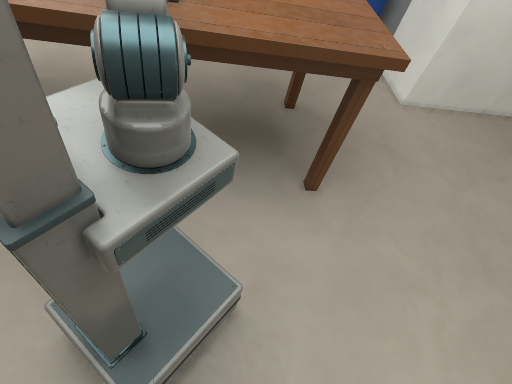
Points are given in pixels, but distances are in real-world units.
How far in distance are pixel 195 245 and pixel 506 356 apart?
58.84 inches

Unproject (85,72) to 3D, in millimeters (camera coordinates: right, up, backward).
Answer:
(-1157, 811, -2111)

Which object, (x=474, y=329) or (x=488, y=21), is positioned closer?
(x=474, y=329)

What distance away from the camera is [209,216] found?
158.5cm

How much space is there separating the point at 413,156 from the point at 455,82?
83.8cm

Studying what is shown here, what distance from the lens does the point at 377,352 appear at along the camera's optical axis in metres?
1.321

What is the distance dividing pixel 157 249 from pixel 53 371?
1.749 feet

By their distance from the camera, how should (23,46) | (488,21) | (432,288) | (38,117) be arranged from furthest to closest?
(488,21), (432,288), (38,117), (23,46)

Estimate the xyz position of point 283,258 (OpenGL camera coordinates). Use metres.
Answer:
(0.134, -0.324, -1.515)

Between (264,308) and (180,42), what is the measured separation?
117.4cm

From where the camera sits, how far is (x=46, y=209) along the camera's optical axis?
0.392 meters

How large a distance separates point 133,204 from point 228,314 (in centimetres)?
88.6

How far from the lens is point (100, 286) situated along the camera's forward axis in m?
0.587

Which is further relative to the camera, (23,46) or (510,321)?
(510,321)

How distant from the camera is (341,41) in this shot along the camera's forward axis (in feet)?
3.726

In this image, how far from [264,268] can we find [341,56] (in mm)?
952

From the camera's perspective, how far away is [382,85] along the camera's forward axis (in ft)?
9.096

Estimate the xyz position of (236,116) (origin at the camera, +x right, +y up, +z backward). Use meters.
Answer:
(-0.133, 0.515, -2.121)

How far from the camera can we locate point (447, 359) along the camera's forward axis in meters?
1.359

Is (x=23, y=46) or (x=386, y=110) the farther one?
(x=386, y=110)

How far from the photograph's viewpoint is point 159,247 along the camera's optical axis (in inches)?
45.75

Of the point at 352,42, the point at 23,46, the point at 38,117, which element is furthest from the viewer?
the point at 352,42

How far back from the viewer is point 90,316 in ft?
2.061
